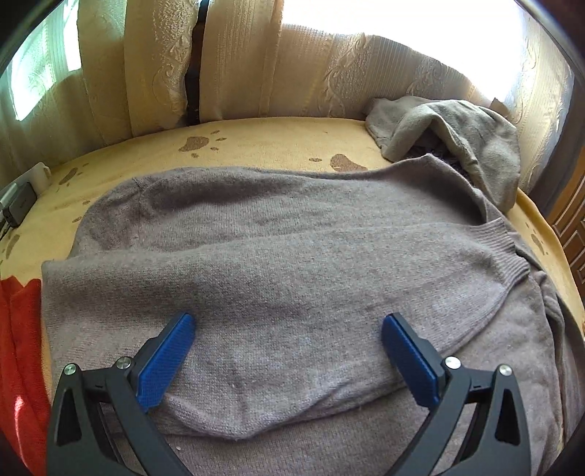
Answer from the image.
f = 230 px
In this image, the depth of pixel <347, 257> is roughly 13.8 centimetres.
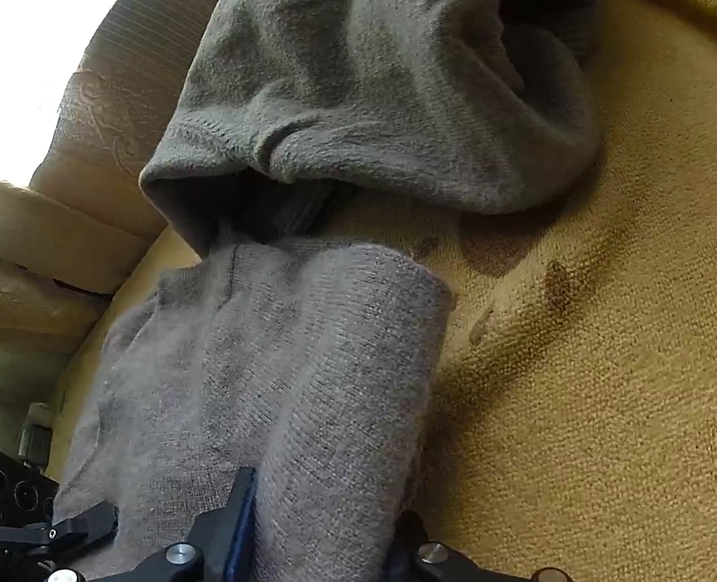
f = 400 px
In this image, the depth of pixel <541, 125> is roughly 9.4 centimetres.
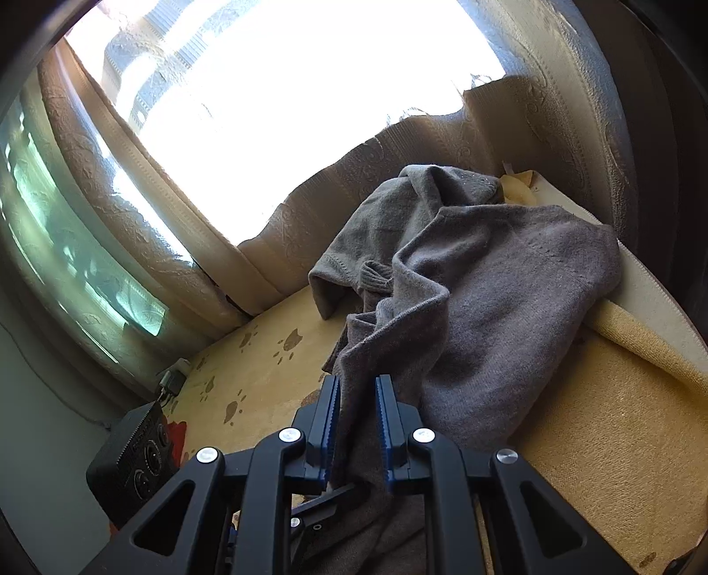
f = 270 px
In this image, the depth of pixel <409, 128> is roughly 33.7 centimetres.
